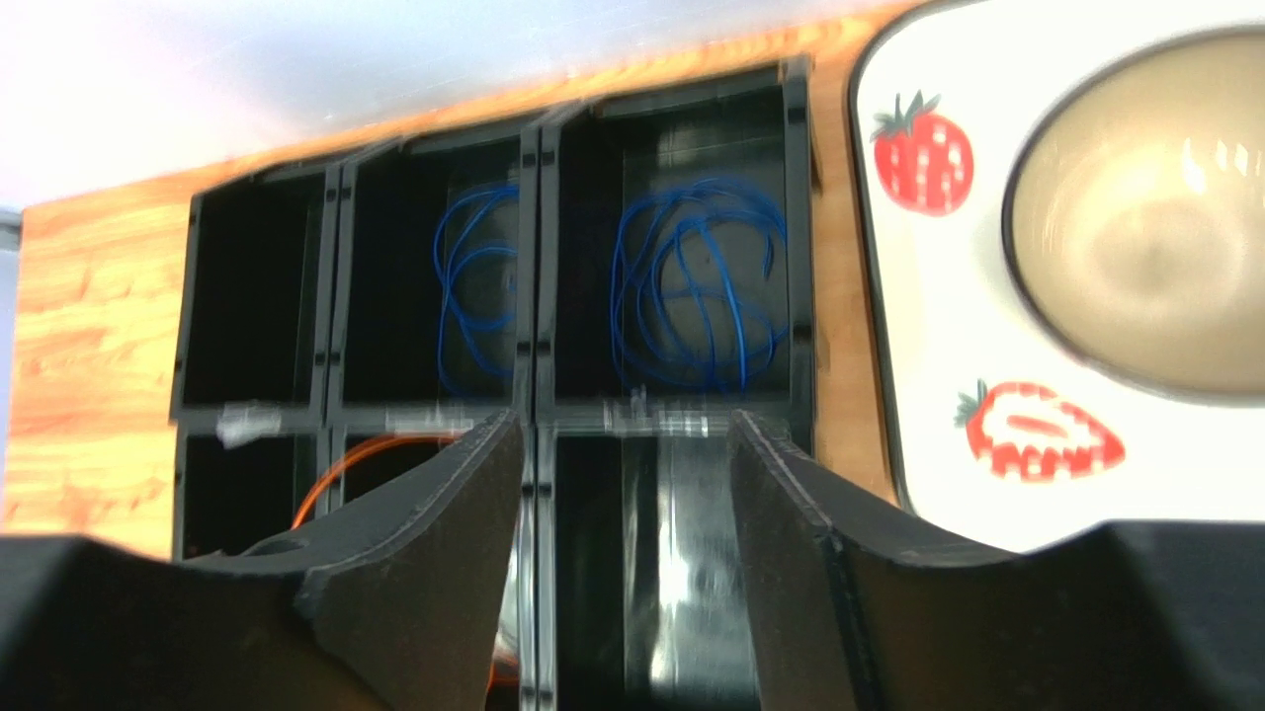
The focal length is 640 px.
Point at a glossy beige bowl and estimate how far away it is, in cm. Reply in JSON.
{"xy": [1135, 218], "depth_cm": 26.1}
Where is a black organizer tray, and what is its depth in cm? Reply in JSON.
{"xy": [406, 179], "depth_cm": 37.3}
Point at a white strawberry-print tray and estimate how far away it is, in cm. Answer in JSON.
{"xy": [1043, 450], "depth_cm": 27.9}
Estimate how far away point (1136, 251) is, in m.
0.262
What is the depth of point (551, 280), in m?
0.287
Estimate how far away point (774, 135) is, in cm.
33.5
